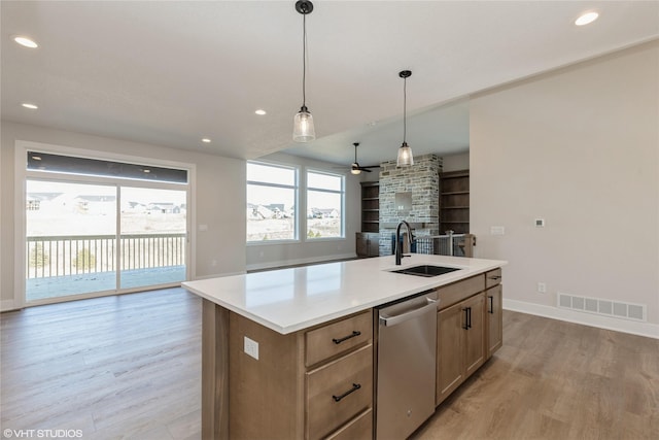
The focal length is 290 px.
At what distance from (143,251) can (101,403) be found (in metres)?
3.66

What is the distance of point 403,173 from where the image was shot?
27.3 feet

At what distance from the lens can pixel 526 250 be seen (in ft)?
13.0

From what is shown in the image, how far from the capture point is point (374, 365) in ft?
4.74

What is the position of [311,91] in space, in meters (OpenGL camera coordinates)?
(-0.18, 1.31, -2.96)

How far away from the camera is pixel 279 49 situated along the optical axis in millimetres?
2225

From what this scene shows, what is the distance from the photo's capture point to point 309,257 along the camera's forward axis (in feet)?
28.0

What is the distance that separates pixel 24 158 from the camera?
4035 millimetres

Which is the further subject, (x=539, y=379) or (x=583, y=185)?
(x=583, y=185)

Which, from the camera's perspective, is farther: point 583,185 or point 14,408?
point 583,185

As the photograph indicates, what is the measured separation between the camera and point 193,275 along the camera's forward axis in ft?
18.6

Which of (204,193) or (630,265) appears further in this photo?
(204,193)

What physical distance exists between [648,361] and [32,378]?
5.21m

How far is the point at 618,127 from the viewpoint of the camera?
3.33 metres

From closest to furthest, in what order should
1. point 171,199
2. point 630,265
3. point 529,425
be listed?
point 529,425, point 630,265, point 171,199

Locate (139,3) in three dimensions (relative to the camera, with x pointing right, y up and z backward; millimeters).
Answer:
(-1125, 1280, -1726)

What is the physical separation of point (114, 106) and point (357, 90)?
9.12 feet

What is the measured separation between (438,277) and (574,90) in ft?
11.4

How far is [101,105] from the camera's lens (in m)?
3.32

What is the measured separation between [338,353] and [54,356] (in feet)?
9.78

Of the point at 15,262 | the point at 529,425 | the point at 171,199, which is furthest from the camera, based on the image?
the point at 171,199

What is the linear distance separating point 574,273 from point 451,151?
485 cm

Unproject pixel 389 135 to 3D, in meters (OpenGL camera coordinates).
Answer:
(1.29, 1.81, -6.24)
